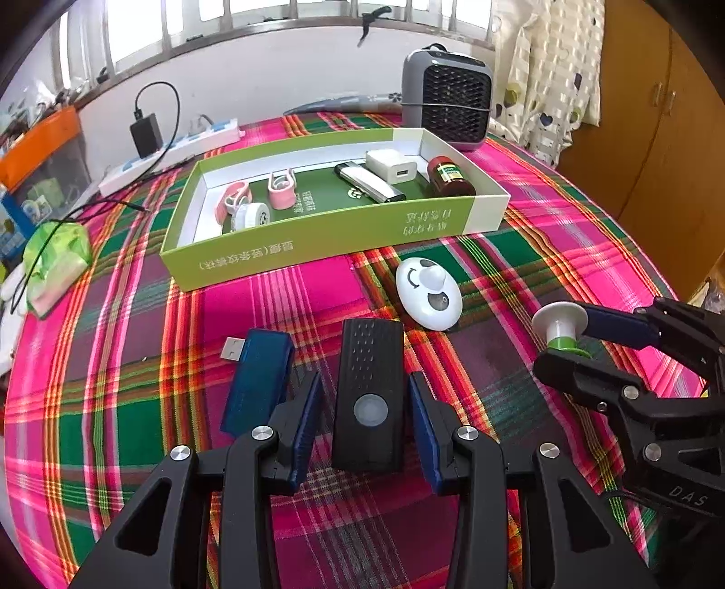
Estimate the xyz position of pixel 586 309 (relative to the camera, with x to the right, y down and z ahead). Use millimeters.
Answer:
(118, 1, 111)

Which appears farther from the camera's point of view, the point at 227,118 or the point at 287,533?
the point at 227,118

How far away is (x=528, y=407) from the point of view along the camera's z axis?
117 millimetres

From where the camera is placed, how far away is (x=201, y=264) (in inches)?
5.67

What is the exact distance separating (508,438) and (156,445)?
17.3 centimetres

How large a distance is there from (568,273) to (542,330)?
0.309 feet

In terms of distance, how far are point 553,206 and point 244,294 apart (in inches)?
12.10

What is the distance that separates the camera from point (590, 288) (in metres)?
0.166

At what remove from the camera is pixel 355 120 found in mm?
375

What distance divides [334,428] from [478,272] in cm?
13.2

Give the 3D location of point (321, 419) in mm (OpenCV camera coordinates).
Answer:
(-17, 49, 117)

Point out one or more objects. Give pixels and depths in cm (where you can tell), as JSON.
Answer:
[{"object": "green plastic bag", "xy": [56, 258]}, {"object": "brown jar", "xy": [451, 177], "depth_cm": 18.8}, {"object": "blue USB stick", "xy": [258, 381], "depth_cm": 11.0}]

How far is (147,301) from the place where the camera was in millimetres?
154

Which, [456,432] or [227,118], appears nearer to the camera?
[456,432]

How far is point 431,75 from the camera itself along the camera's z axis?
0.214 meters

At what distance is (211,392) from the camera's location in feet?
0.394

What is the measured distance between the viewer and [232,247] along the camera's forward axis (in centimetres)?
14.3
